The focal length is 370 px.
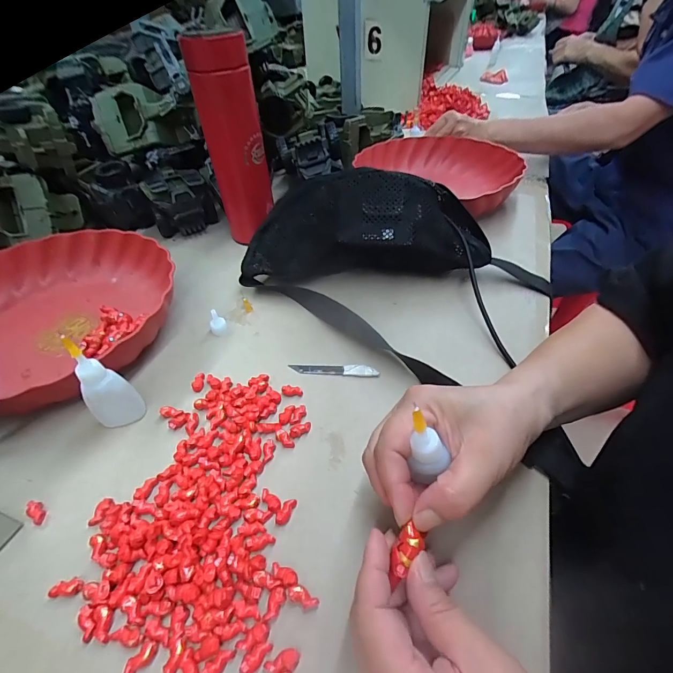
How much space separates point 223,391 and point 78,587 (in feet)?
0.50

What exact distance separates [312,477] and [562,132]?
684mm

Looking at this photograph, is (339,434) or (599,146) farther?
(599,146)

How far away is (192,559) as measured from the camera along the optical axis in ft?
0.73

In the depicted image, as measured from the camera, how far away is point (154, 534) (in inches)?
9.33

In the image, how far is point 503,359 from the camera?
0.34 metres

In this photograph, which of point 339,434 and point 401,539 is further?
point 339,434

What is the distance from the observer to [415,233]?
0.38m

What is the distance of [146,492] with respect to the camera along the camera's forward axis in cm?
26.5

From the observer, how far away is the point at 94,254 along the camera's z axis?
451 mm

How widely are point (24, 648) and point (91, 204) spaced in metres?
0.47

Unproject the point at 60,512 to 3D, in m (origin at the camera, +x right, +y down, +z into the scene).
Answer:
(-0.194, 0.124, 0.262)

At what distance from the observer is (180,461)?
280mm

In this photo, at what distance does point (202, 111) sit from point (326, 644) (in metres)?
0.48

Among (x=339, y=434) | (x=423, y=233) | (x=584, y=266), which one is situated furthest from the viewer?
(x=584, y=266)

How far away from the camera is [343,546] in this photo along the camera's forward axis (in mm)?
240

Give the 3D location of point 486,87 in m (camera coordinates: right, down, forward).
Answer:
(0.462, -0.767, 1.147)

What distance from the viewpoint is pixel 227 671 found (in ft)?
0.65

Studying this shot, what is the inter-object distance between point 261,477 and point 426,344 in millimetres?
191

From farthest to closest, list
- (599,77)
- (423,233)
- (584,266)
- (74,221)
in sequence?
(599,77) > (584,266) > (74,221) > (423,233)

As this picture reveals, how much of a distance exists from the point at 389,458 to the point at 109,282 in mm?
411

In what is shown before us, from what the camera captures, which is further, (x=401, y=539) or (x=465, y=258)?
(x=465, y=258)

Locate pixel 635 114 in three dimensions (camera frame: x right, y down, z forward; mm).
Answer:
(482, -357, 600)
